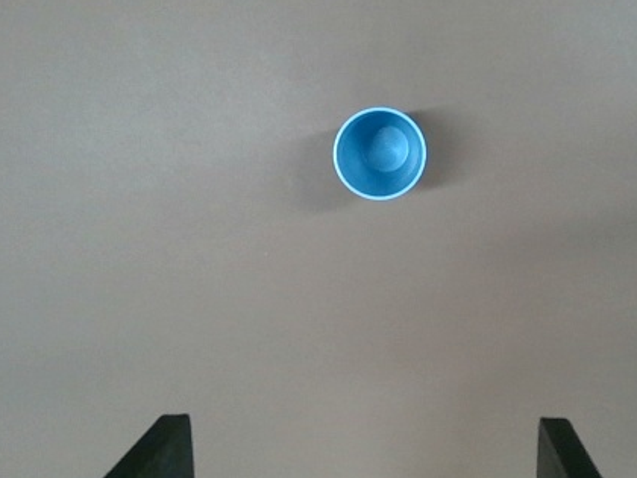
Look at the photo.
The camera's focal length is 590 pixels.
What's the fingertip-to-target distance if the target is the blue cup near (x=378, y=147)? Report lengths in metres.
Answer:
roughly 0.440 metres
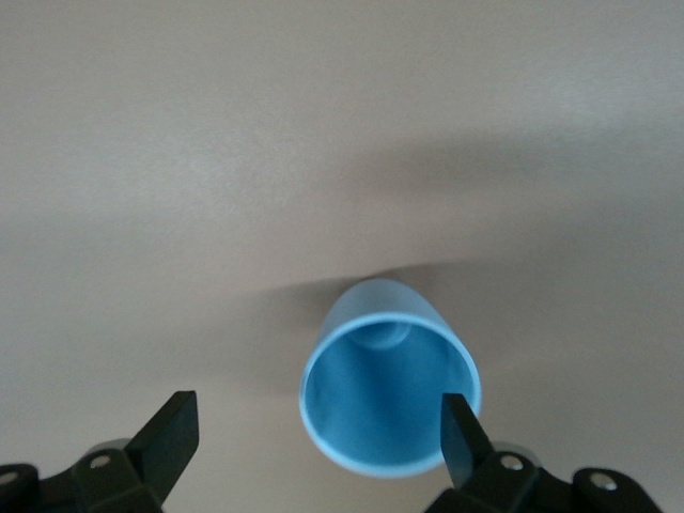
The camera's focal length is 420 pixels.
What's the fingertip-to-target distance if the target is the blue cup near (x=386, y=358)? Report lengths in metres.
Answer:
roughly 0.111 metres
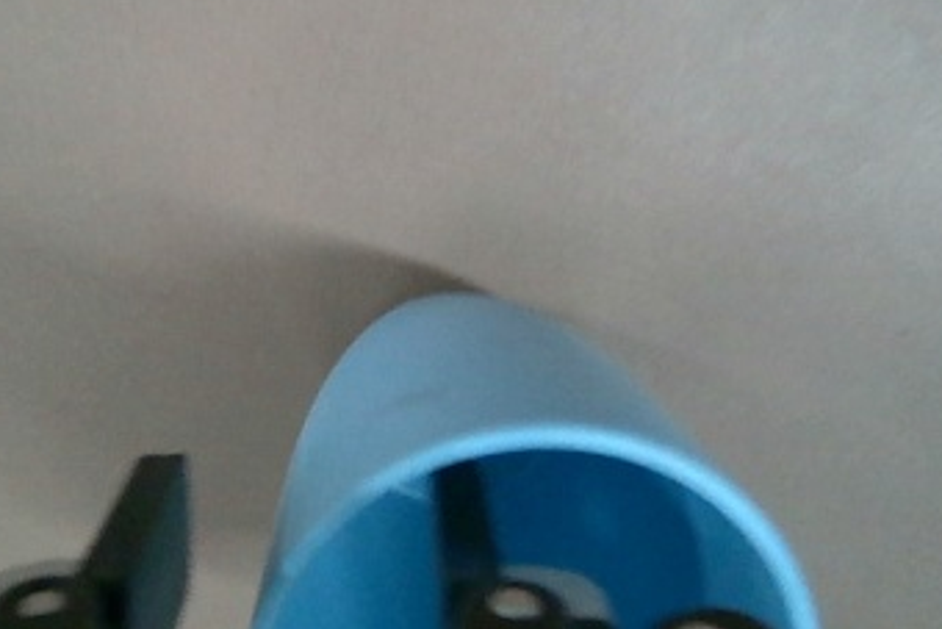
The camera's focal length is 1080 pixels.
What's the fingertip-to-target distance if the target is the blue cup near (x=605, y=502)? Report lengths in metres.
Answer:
roughly 0.056 metres
